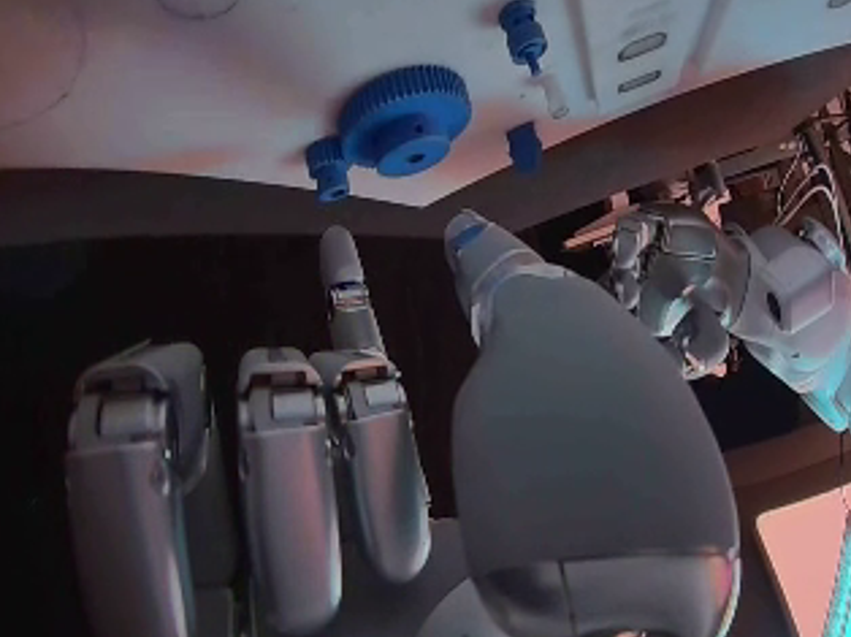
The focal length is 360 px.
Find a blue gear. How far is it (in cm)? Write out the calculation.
Pixel: (402, 123)
Opposite edges: (339, 138), (471, 105)
Size in the image = √((471 − 339)² + (138 − 105)²) = 136 px
Actual size ≈ 5.7 cm
Depth = focal length × actual size / size in the image = 360 × 5.7 / 136 = 15.1 cm
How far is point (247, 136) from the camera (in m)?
0.135
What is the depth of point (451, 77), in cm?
13.8
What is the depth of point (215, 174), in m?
0.151
